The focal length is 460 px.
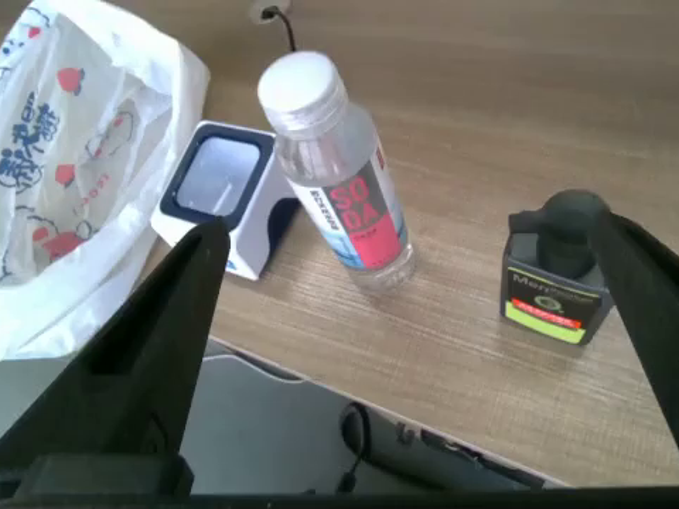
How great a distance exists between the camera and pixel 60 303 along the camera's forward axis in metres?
0.425

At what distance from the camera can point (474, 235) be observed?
37.5 centimetres

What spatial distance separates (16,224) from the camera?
1.630 ft

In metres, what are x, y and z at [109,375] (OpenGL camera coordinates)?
(-0.039, -0.021, -0.082)

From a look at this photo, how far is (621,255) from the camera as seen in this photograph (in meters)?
0.102

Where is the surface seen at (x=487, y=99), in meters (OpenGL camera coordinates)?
(0.145, 0.152, -0.443)

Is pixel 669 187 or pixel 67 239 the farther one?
pixel 67 239

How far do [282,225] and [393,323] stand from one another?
13.1cm

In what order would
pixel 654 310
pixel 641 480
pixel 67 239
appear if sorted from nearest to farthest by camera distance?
pixel 654 310
pixel 641 480
pixel 67 239

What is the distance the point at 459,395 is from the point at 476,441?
32mm

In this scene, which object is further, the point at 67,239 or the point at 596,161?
the point at 67,239

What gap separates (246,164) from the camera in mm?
384

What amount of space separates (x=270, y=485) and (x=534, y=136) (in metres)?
0.925

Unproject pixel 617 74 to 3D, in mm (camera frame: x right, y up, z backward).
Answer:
(262, 170, -415)

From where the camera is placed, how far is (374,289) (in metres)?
0.365

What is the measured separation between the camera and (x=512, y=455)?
29.2cm

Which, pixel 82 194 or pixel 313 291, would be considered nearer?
pixel 313 291

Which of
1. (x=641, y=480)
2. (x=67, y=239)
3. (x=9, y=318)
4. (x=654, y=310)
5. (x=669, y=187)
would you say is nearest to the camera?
(x=654, y=310)

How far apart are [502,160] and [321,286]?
7.68 inches

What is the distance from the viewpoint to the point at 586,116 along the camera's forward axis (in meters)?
0.401

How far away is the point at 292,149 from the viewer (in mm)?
232

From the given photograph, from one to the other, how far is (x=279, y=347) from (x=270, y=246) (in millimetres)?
86
